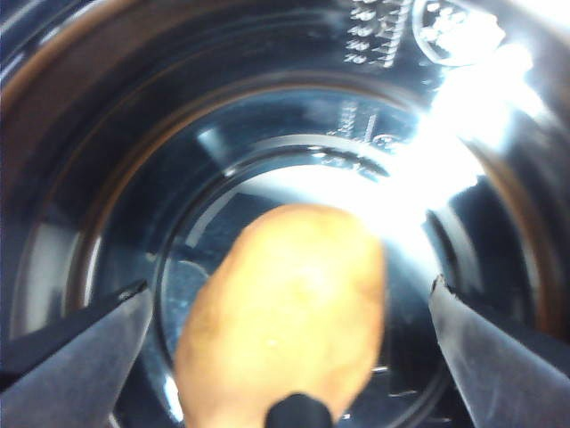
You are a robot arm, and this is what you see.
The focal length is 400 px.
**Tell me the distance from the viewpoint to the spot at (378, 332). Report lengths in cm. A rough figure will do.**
Its depth is about 12 cm.

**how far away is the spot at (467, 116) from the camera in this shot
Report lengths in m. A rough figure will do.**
It's 0.15 m away.

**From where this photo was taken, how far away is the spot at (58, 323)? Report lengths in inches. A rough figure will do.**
Maybe 4 in.

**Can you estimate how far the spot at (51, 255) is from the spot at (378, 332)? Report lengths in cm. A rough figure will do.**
approx 12 cm

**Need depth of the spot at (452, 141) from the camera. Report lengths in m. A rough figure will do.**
It's roughly 0.16 m from the lens.

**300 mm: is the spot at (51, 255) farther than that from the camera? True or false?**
false

